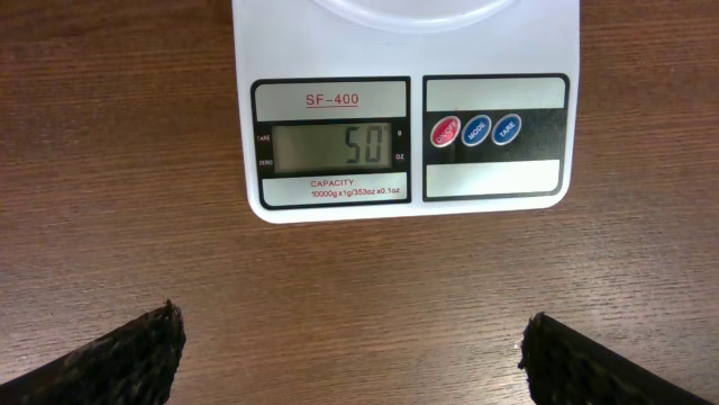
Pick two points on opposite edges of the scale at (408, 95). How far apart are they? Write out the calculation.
Actual size ≈ 15.2 cm
Opposite edges: (240, 111), (575, 111)
Size in the image = 575 - 240 = 335 px
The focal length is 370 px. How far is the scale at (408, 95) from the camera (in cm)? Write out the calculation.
Distance from the camera = focal length * actual size / size in the image = 370 * 15.2 / 335 = 16.8 cm
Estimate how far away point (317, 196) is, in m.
0.164
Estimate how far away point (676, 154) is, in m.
0.196
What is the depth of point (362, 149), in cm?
16.2
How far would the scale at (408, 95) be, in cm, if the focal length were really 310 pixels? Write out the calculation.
Distance from the camera = focal length * actual size / size in the image = 310 * 15.2 / 335 = 14.1 cm
